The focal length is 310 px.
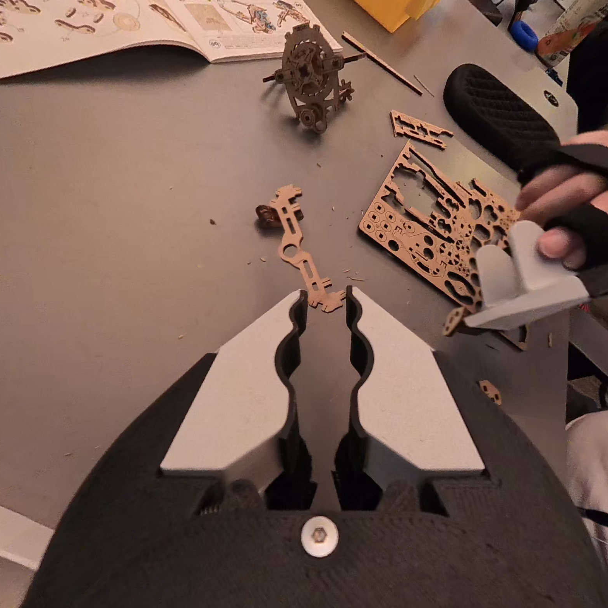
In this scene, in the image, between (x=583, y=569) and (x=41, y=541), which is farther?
(x=41, y=541)

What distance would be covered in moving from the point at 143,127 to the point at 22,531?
0.218 m

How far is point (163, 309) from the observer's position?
0.574 feet

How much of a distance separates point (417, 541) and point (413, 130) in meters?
0.360

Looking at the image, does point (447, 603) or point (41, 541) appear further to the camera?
point (41, 541)

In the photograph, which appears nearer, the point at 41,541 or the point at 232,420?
the point at 232,420

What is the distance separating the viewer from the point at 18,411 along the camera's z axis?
140mm

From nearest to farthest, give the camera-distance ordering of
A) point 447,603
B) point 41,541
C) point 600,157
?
point 447,603 < point 41,541 < point 600,157

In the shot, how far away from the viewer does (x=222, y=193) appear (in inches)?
8.54

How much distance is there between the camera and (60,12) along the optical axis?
216mm

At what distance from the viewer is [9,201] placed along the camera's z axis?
0.567ft

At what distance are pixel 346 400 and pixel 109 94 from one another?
0.246 metres

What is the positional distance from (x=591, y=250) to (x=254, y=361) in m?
0.200

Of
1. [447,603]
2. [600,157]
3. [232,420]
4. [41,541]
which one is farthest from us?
[600,157]

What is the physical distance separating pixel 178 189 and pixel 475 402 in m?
0.203

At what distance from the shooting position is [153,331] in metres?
0.169

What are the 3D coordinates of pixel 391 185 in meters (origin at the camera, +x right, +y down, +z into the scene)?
(0.078, -0.101, 0.269)

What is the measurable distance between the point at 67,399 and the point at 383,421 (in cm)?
14.5

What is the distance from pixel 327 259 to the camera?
22.4cm

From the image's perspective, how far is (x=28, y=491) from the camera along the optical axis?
13.0cm

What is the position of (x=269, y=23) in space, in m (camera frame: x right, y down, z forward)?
(-0.028, -0.257, 0.306)

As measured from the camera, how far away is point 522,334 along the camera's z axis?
26.2 cm

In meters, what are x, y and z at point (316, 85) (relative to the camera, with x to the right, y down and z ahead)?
(0.012, -0.161, 0.241)
